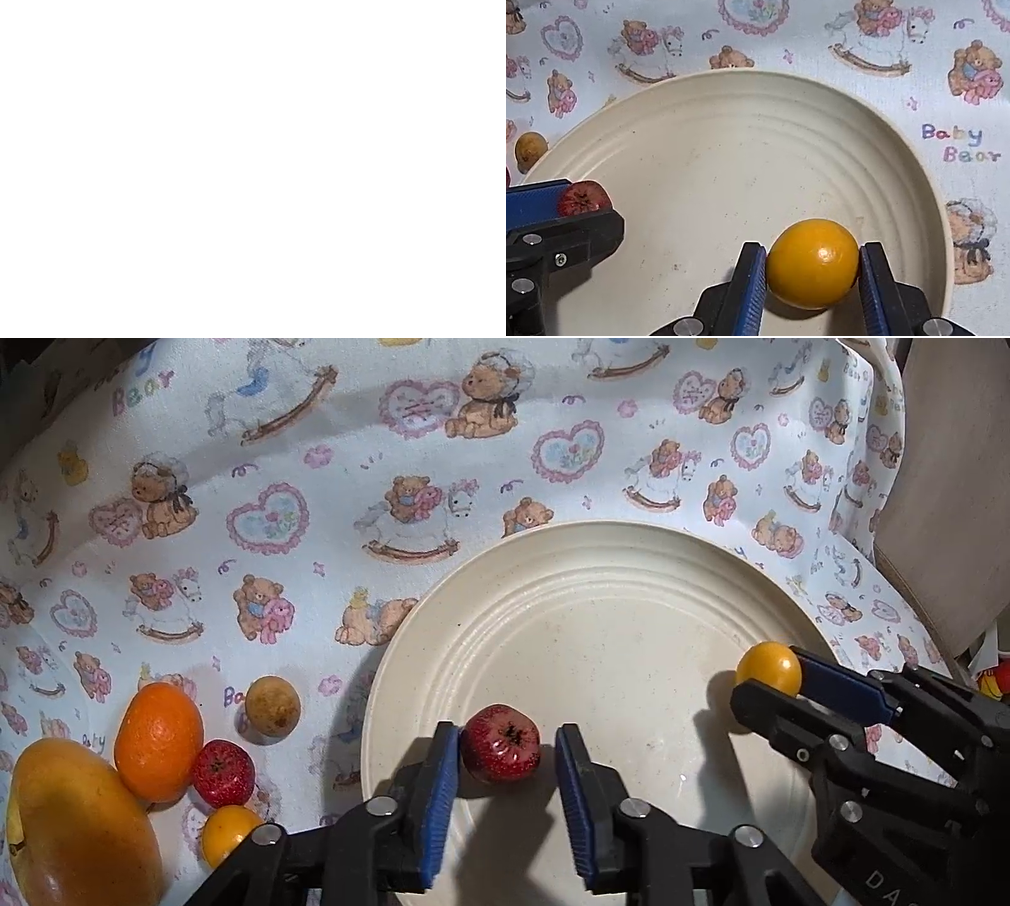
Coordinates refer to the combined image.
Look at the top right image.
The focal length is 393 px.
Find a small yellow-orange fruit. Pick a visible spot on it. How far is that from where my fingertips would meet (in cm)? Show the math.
Where the fingertips would meet: at (815, 260), depth ≈ 12.9 cm
Small yellow-orange fruit: at (813, 263), depth ≈ 10.8 cm
Forward = object depth - fingertip depth = 10.8 - 12.9 = -2.1 cm
Right of the fingertips ≈ -0.1 cm
Down from the fingertips ≈ -0.5 cm
Straight-line distance = √(forward² + right² + down²) = √((-2.1)² + (-0.1)² + (-0.5)²) = 2.2 cm
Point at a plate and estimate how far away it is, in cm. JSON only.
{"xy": [710, 118], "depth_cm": 19.0}
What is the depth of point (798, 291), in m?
0.109
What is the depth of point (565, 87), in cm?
22.8
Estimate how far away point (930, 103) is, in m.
0.194
